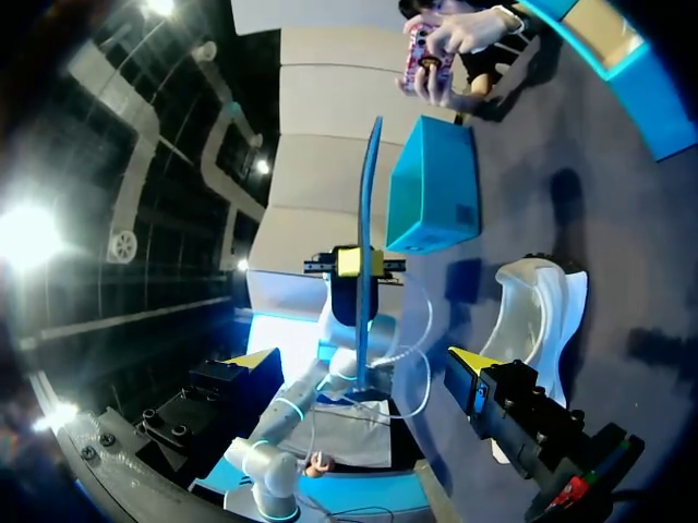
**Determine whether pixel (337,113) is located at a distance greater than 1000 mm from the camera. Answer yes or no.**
Yes.

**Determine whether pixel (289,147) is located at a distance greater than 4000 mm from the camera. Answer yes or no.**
No.

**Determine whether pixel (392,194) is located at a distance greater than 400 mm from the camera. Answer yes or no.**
Yes.

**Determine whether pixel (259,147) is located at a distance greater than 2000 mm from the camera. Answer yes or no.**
Yes.

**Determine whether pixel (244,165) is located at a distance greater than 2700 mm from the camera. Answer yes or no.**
Yes.

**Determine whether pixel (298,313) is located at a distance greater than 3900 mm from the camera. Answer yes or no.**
No.

